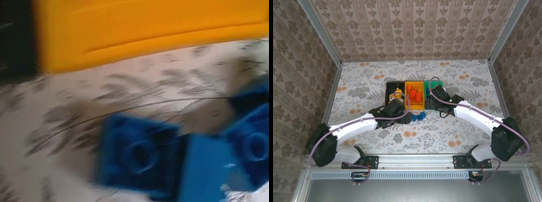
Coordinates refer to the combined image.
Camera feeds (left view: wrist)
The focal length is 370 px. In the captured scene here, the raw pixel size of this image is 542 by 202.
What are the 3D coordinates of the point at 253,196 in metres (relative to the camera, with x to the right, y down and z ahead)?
(0.062, 0.051, 0.199)

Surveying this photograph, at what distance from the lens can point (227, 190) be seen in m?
0.190

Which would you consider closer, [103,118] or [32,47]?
[32,47]

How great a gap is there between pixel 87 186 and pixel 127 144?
0.102 feet

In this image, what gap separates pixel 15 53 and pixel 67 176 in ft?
0.210

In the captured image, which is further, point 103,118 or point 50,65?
point 103,118

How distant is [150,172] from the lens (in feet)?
0.525

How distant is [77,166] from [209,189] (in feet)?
0.195

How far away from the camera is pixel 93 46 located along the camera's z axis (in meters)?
0.146

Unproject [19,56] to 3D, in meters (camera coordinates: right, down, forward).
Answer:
(-0.042, -0.016, 0.134)

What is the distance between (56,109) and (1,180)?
0.136 ft

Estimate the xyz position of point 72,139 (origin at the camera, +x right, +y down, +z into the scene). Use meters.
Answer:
(-0.029, 0.018, 0.173)

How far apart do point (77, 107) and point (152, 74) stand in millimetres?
43

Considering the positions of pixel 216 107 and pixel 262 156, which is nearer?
pixel 262 156

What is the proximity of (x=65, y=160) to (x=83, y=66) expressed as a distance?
0.047 metres

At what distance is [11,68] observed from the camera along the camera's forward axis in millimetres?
136

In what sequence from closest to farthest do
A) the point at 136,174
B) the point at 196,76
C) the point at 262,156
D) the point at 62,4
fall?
the point at 62,4 → the point at 136,174 → the point at 262,156 → the point at 196,76

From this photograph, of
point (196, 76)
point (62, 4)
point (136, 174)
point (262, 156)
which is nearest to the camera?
point (62, 4)

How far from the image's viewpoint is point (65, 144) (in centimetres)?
17.1

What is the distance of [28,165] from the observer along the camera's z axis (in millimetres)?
163

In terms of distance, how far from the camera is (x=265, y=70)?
0.713 ft

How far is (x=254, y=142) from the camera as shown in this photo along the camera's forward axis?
181 millimetres

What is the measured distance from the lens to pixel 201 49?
0.677 ft
